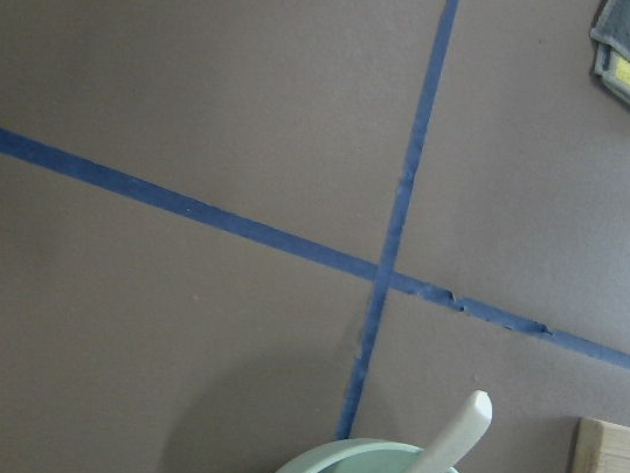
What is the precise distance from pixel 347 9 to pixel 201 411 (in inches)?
9.00

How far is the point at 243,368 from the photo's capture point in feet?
0.909

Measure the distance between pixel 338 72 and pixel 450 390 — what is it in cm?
19.8

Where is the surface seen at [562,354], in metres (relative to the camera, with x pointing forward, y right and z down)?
(0.363, 0.168, 0.080)

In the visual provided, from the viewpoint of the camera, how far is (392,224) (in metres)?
0.313

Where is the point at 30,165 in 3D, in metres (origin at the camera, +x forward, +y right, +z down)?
(0.242, -0.124, -0.031)

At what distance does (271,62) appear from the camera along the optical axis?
28.6 cm

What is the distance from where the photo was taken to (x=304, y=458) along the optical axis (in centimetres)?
24.9

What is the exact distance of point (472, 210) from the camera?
1.103 ft

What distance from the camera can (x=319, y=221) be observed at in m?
0.295

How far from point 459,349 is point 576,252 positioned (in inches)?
4.60

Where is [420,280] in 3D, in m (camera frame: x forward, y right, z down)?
(0.320, 0.062, 0.026)

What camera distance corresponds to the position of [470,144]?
1.103 ft

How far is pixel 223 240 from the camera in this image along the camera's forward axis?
10.81 inches

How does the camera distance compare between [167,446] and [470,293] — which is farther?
[470,293]

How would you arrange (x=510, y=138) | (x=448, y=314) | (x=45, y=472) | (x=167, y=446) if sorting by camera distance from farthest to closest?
(x=510, y=138) > (x=448, y=314) > (x=167, y=446) > (x=45, y=472)

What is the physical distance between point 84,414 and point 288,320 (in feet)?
0.340

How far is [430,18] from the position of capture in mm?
327

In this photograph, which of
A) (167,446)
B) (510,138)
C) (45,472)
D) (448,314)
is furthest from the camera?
(510,138)

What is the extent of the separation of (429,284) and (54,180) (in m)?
0.207

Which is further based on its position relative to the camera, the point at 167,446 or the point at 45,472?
the point at 167,446

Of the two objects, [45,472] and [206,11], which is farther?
[206,11]

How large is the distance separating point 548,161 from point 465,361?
14.7cm
